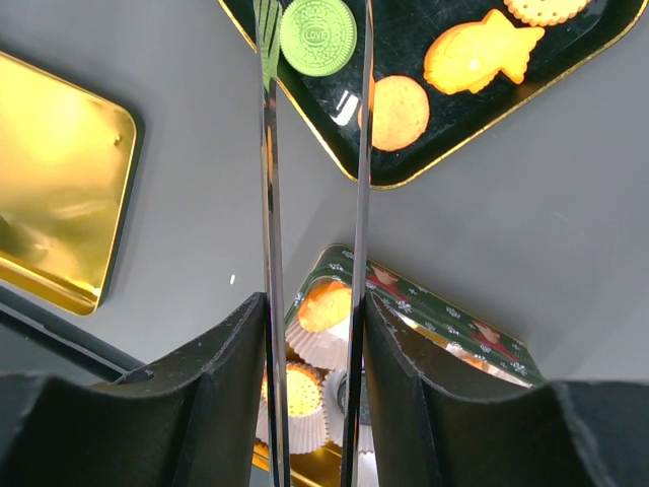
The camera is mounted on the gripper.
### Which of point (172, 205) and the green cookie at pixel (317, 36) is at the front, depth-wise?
The closer one is the green cookie at pixel (317, 36).

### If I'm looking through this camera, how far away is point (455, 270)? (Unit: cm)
Roughly 28 cm from the viewpoint.

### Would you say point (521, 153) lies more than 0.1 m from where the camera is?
Yes

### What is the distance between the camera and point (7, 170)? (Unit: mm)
I'd estimate 304 mm.

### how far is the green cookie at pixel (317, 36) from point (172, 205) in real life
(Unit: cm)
Roughly 16 cm.

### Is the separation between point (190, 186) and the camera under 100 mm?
No

